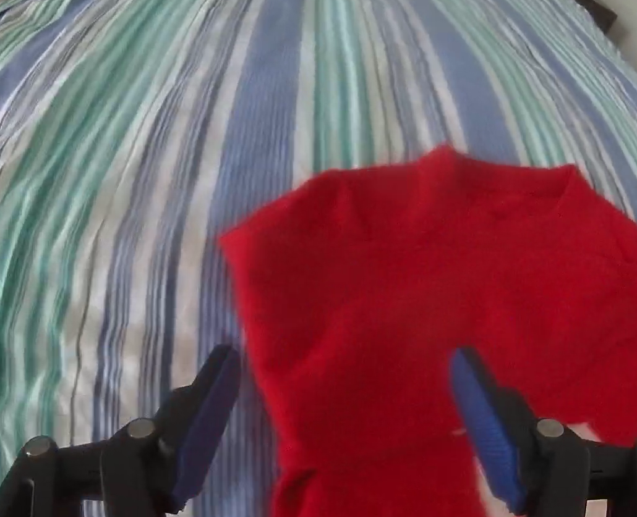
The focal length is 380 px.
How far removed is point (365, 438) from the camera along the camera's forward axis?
17.8 centimetres

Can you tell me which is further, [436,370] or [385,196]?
[385,196]

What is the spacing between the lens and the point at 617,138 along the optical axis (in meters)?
0.358

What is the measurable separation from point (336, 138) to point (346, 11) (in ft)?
0.795

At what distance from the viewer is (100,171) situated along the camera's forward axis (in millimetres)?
239

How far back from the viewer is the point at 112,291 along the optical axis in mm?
202

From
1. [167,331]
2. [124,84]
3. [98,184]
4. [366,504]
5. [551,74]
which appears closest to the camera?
[366,504]

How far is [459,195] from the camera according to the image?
26.3cm

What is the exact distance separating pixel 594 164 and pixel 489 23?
0.298 metres

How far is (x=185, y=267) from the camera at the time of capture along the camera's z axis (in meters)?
0.216

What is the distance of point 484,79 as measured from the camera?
0.345m

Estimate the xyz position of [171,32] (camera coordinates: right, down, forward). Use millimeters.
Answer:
(-160, -239, 333)

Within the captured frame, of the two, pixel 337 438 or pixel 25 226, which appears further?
pixel 25 226

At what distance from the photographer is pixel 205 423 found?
0.083 metres

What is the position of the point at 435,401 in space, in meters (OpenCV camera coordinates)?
(0.062, 0.078, 0.189)

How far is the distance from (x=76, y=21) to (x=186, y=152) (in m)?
0.315

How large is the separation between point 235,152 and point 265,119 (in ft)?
0.134

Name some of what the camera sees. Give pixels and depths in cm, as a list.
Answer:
- sweater (441, 338): 20.9 cm
